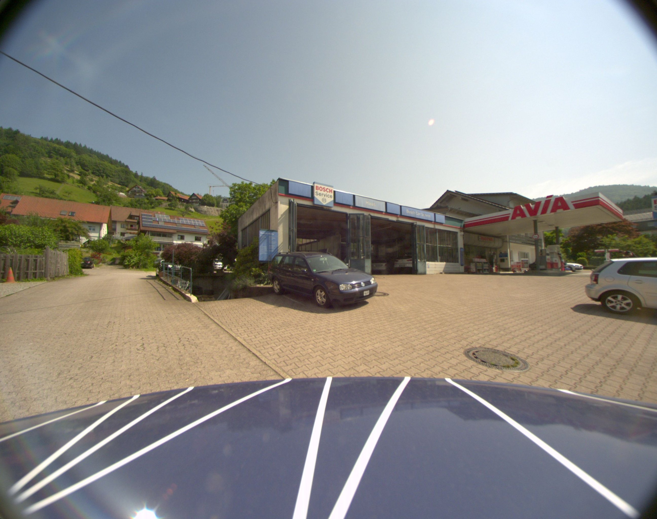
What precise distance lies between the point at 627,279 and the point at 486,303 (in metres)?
3.03

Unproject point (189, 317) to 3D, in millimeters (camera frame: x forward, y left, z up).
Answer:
(6074, 3694, -1466)

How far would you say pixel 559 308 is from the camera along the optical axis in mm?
6843

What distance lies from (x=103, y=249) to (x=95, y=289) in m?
45.3

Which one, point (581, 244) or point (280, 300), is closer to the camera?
point (280, 300)

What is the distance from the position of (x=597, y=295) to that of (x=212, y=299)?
19839mm

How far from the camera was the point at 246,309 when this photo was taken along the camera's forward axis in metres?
6.89

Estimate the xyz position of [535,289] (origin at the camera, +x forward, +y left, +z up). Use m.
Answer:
(9.86, -8.78, -1.18)

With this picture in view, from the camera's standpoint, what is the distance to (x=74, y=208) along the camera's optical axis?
52.7 meters

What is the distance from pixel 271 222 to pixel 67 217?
66524 millimetres

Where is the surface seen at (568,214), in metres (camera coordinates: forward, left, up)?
(15.67, -16.19, 3.26)

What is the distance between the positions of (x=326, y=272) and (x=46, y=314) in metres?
7.90

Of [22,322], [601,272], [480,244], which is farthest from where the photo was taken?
[480,244]

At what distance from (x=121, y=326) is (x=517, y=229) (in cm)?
2739

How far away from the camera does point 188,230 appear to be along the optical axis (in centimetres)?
6084

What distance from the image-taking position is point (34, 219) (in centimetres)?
3874

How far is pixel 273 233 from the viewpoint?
11165 mm

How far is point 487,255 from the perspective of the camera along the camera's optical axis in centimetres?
2598

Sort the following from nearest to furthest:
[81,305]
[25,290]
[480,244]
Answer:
1. [81,305]
2. [25,290]
3. [480,244]

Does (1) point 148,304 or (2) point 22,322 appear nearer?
(2) point 22,322

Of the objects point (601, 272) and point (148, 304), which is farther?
point (148, 304)

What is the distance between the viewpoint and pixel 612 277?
592 centimetres

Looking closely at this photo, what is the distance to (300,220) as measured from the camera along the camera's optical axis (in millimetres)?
15767
